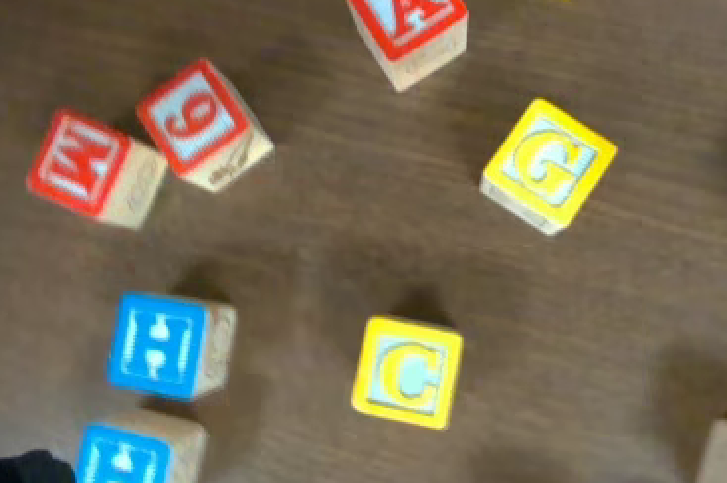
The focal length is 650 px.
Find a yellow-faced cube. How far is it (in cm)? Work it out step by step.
Pixel: (413, 351)
Edges: (397, 421), (418, 324)
Apparent size = sqrt((418 - 397)^2 + (421 - 324)^2) = 99 px
Actual size ≈ 3.1 cm
Distance from the camera = focal length * actual size / apparent size = 650 * 3.1 / 99 = 20.4 cm
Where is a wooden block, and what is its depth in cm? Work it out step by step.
Pixel: (197, 117)
Edges: (170, 83), (238, 175)
Apparent size = sqrt((238 - 170)^2 + (175 - 83)^2) = 114 px
Actual size ≈ 4.0 cm
Distance from the camera = focal length * actual size / apparent size = 650 * 4.0 / 114 = 22.8 cm
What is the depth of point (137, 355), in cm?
21.1
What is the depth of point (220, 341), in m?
0.227
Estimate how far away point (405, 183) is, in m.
0.237
